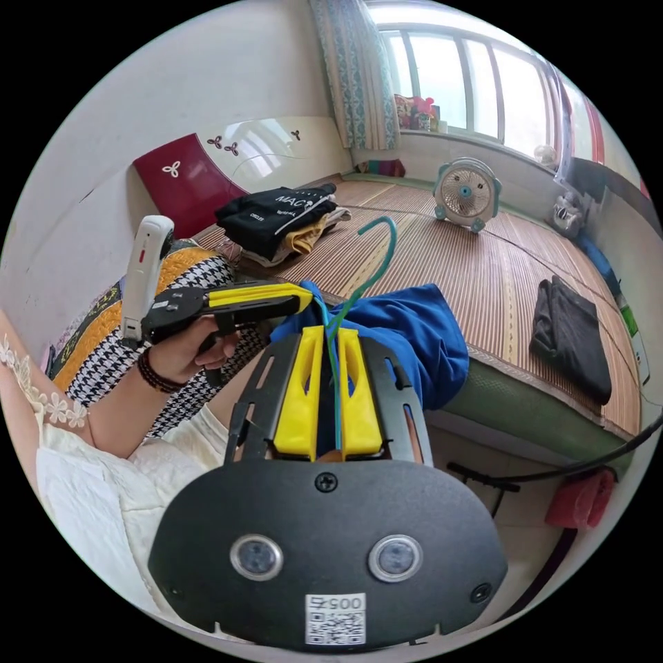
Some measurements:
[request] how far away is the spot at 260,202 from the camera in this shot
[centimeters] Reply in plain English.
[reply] Close to 59.7 centimeters.
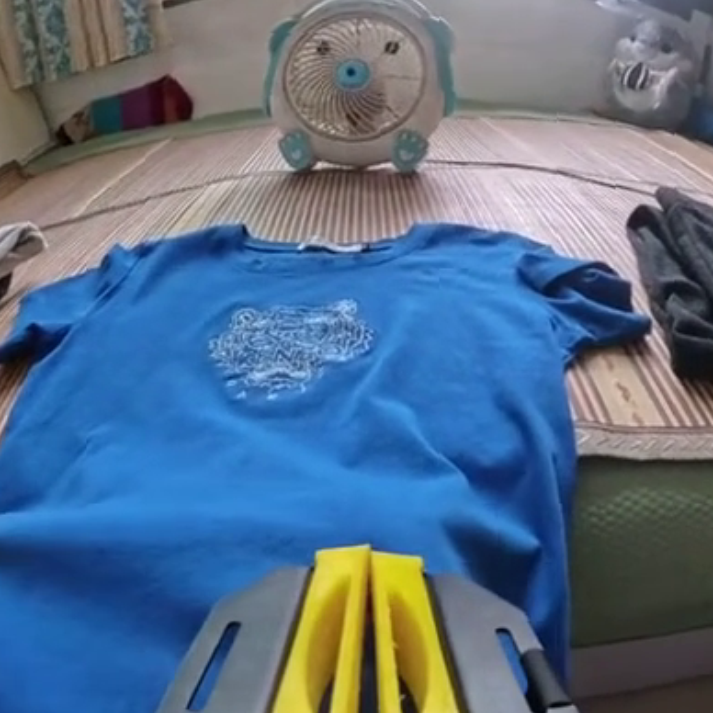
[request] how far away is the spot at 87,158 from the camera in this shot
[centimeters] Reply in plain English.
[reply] Close to 166.1 centimeters.
